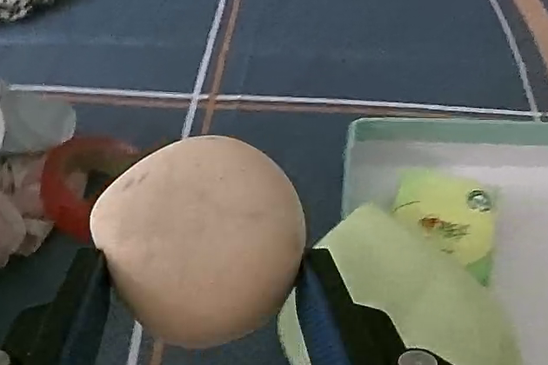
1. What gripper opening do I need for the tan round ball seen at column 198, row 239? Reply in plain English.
4.6 cm or so.
